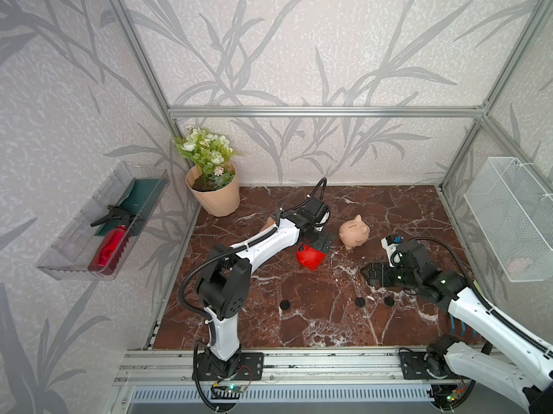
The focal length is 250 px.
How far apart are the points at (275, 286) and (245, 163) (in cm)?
58.2
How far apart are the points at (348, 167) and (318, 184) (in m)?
0.49
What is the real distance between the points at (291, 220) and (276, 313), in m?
0.39
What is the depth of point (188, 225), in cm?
114.3
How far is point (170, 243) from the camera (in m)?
1.02
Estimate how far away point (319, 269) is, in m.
0.95
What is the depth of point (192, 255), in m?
0.99
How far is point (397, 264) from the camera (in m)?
0.73
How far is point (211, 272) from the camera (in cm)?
49.9
